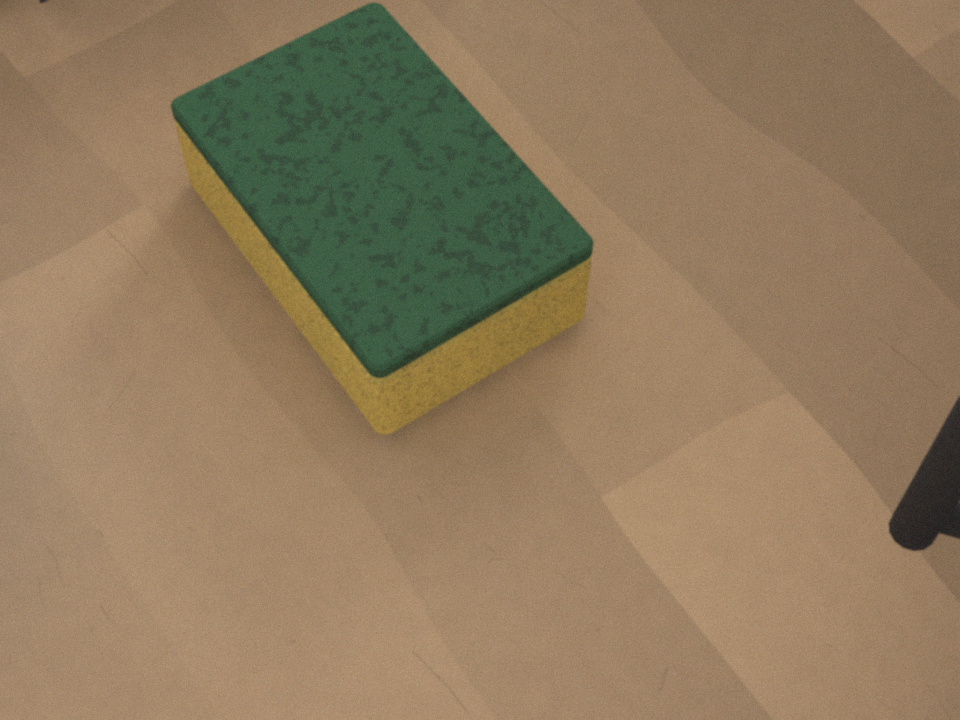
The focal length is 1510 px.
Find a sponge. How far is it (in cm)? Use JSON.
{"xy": [384, 214], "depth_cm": 41.2}
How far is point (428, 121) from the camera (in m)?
0.429
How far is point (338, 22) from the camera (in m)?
0.449
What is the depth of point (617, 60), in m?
0.492
